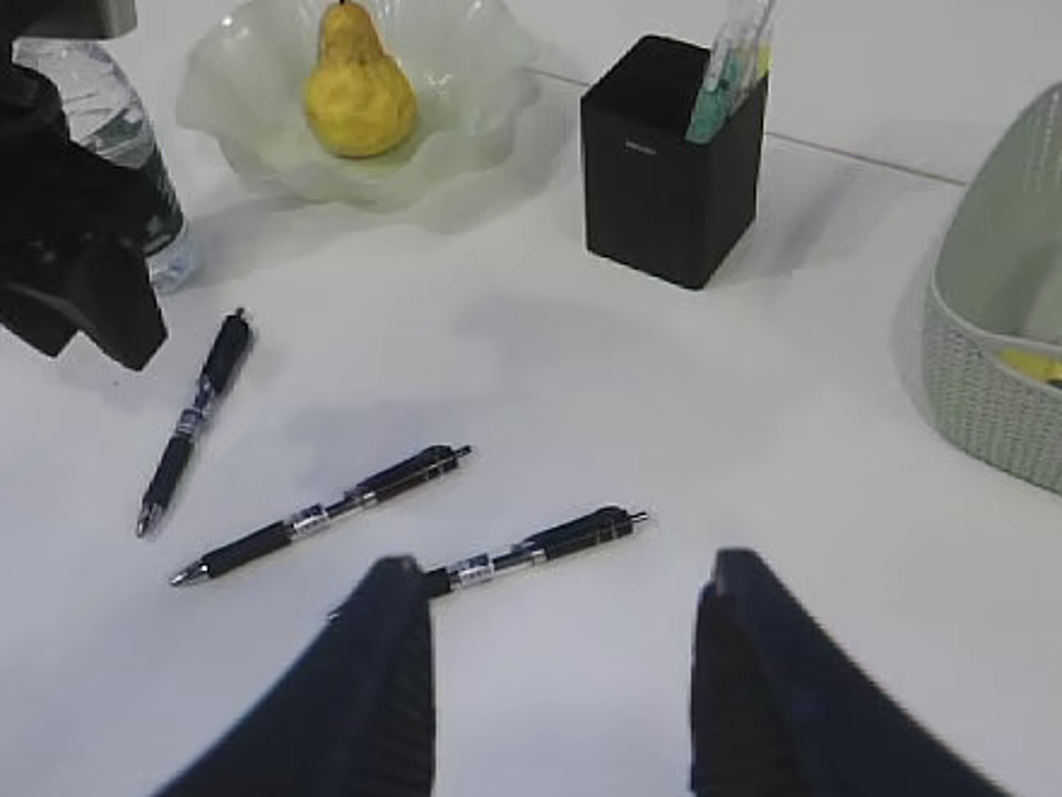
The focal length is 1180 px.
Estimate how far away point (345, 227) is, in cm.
70.3
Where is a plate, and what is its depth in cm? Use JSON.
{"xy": [246, 61], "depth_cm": 76.4}
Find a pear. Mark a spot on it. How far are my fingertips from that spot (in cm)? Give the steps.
Where the fingertips would meet: pixel (553, 586), depth ≈ 12.1 cm
Pear: pixel (360, 75), depth ≈ 70.5 cm
Forward = object depth − fingertip depth = 70.5 − 12.1 = 58.4 cm
Right of the fingertips ≈ -12.1 cm
Down from the fingertips ≈ -18.2 cm
Distance = √(forward² + right² + down²) = √(58.4² + (-12.1)² + (-18.2)²) = 62.4 cm
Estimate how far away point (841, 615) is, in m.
0.506
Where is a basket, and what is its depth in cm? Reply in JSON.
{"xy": [1043, 412], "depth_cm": 49.6}
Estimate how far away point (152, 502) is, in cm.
56.0
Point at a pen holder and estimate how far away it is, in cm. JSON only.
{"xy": [673, 155], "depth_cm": 58.6}
